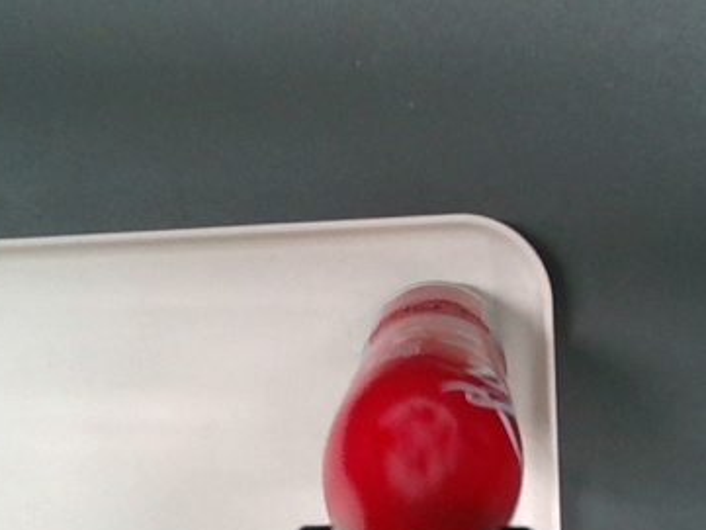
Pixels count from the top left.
From the look of it, the spot at pixel (220, 182) is 12.2 inches from the camera.
Comparing the spot at pixel (446, 472) with the spot at pixel (272, 458), the object at greater depth is the spot at pixel (272, 458).
Looking through the camera, the spot at pixel (585, 376) is about 11.1 inches away.
The distance from the camera to the spot at pixel (601, 6) is 10.8 inches.
